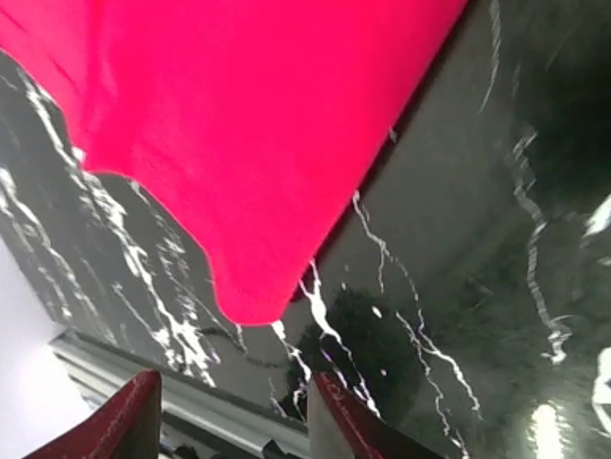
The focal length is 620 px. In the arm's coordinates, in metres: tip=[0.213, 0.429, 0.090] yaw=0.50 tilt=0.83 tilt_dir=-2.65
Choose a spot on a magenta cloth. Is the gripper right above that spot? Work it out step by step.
Magenta cloth: at (228, 65)
Spot straight below the gripper: (425, 238)
Gap right in the picture ≈ -0.077 m
Gap up in the picture ≈ 0.027 m
Picture right, in the arm's axes = (cos(yaw), sin(yaw)) = (cos(0.50), sin(0.50)) = (0.878, 0.479)
Picture up, in the arm's axes = (-sin(yaw), cos(yaw)) = (-0.479, 0.878)
Move = gap right * picture right + gap up * picture up = -0.077 * (0.878, 0.479) + 0.027 * (-0.479, 0.878) = (-0.081, -0.013) m
New position = tip + move = (0.213, 0.429) + (-0.081, -0.013) = (0.132, 0.416) m
Distance to move = sqrt((-0.081)^2 + (-0.013)^2) = 0.082 m
Lined up (within 0.02 m)? 0.082 >= 0.02, so no
